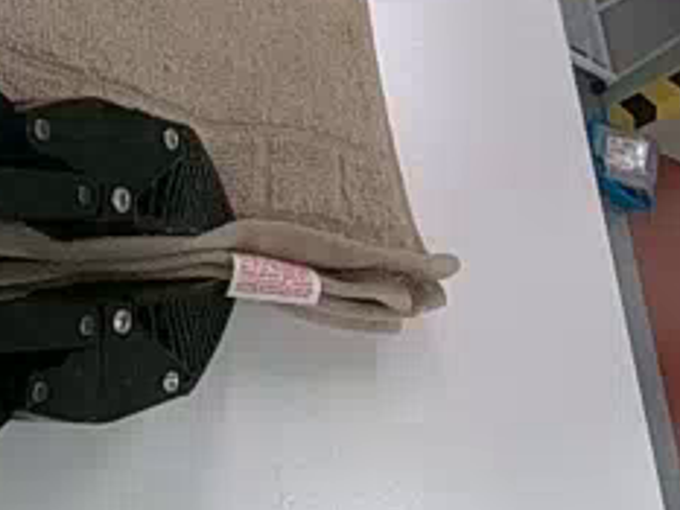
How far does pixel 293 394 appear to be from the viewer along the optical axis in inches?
8.53

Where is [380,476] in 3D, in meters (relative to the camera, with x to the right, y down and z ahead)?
(0.015, 0.078, 0.224)

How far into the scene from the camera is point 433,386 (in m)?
0.25

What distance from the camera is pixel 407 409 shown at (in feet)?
0.78

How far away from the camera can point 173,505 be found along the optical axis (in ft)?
0.62

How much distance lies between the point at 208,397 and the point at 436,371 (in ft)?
0.30

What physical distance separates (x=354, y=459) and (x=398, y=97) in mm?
157

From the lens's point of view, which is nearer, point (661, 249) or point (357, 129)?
point (357, 129)

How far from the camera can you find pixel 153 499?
0.608 ft

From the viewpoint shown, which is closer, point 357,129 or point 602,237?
point 357,129

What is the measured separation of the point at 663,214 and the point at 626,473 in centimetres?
222.3

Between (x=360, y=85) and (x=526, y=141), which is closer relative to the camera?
(x=360, y=85)

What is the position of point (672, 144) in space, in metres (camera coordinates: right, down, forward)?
(1.236, -0.416, 2.195)

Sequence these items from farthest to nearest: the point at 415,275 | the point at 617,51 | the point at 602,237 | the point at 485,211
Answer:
the point at 617,51
the point at 602,237
the point at 485,211
the point at 415,275

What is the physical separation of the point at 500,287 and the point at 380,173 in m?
0.08

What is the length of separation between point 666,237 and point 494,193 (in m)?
2.20

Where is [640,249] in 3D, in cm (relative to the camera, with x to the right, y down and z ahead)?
(103.9, -2.1, 206.1)

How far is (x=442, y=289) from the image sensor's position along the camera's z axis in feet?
0.82

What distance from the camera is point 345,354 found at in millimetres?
232

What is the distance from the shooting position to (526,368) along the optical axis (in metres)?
0.28

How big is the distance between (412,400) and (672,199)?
2.44 m

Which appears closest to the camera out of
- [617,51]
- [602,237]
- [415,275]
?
[415,275]

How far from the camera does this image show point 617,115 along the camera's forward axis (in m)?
2.07
